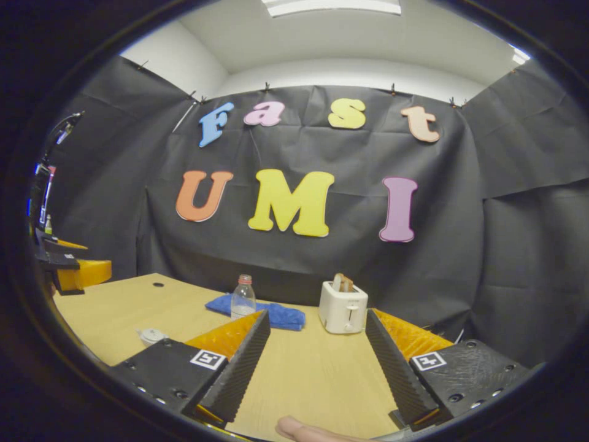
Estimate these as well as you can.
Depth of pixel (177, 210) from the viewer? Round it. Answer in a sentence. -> The depth is 1.04m.
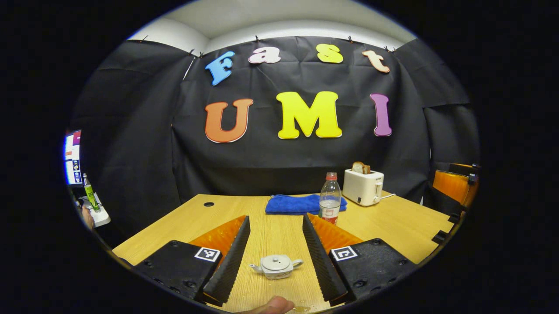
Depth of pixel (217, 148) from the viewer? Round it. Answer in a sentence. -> The depth is 0.73m.
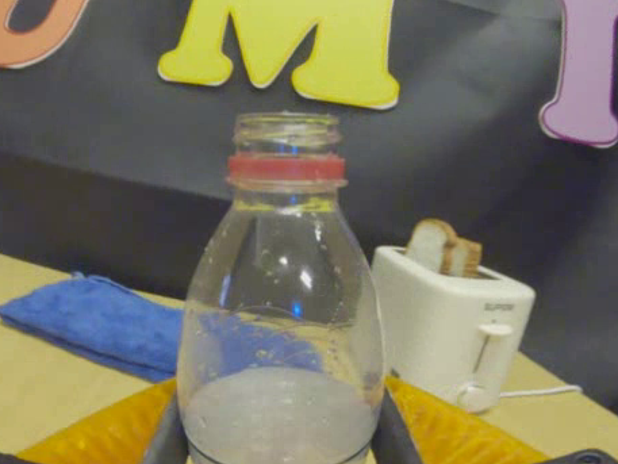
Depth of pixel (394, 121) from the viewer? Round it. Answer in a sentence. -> The depth is 0.57m.
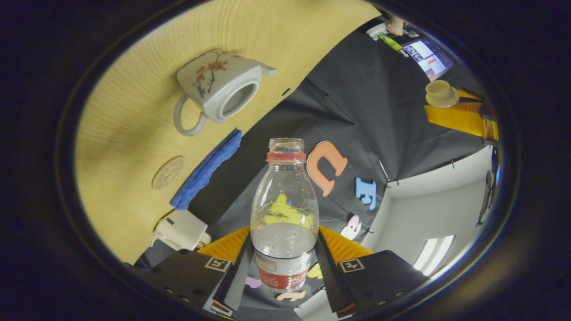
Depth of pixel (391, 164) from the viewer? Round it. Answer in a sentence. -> The depth is 1.24m.
